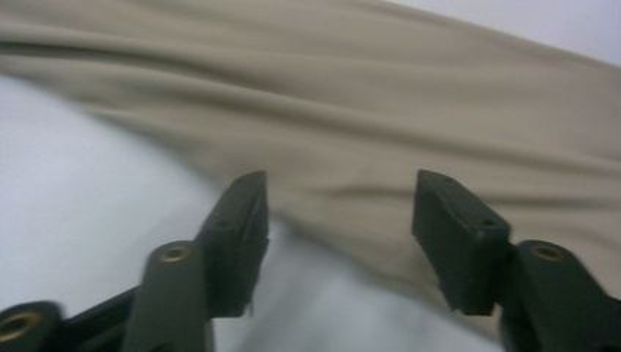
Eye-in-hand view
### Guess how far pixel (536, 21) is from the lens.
About 7.9 in.

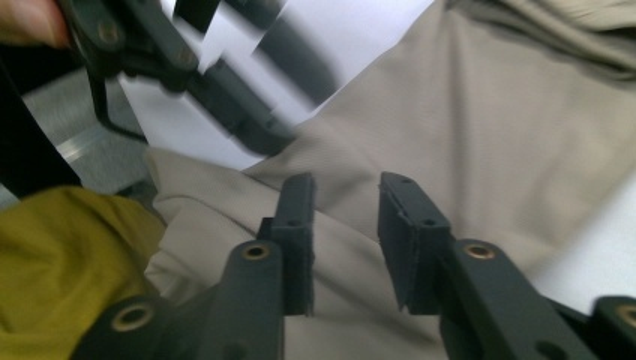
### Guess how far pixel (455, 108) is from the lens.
About 7.0 in.

